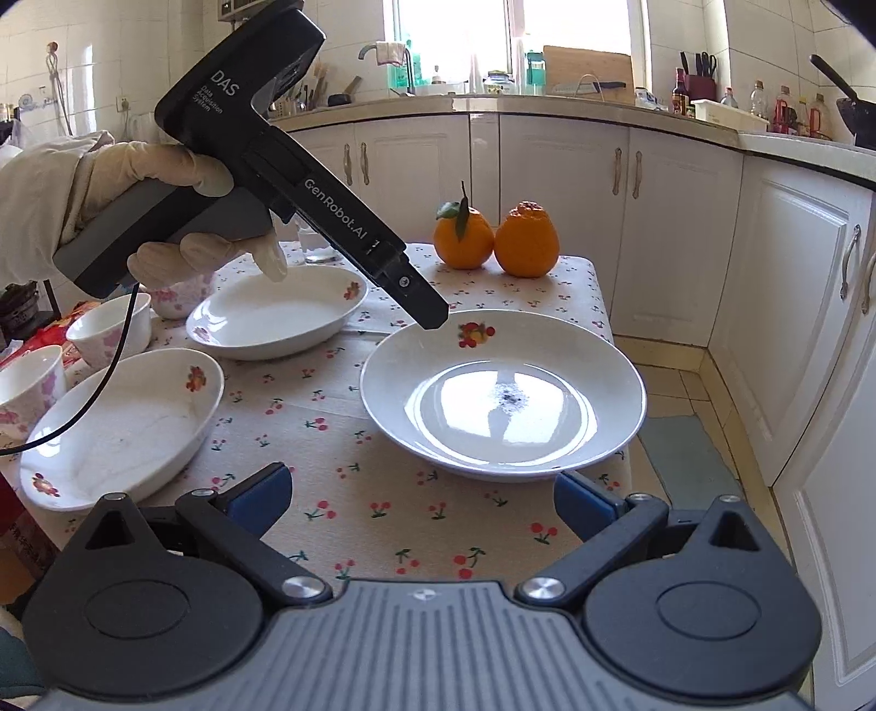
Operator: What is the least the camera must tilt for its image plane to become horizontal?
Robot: 59 deg
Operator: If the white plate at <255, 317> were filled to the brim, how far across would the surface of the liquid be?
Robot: 169mm
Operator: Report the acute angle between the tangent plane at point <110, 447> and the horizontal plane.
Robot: 2 deg
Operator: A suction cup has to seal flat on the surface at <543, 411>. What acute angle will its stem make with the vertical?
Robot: 0 deg
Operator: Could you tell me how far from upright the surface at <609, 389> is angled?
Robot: 36 deg
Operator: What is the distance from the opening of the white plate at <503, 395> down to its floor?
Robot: 29mm
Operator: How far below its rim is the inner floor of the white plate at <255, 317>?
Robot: 31mm
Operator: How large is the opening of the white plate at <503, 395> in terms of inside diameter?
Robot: 167mm
